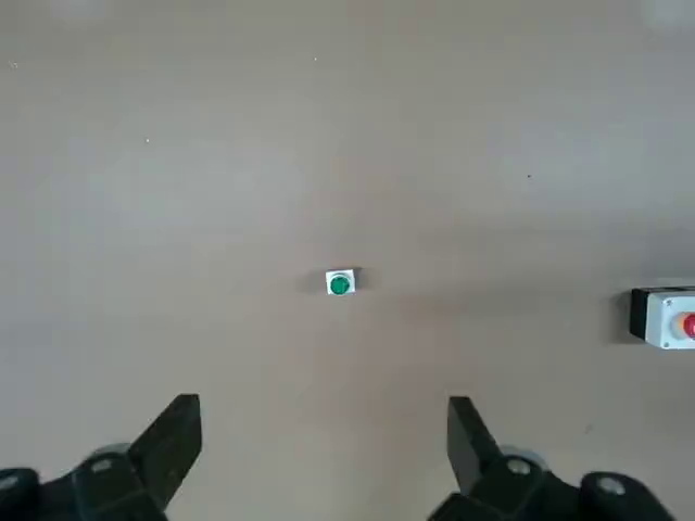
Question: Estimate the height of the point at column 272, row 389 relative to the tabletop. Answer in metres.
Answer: Approximately 0.000m

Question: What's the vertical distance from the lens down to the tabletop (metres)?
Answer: Approximately 0.598m

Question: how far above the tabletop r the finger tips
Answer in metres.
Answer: Approximately 0.449m

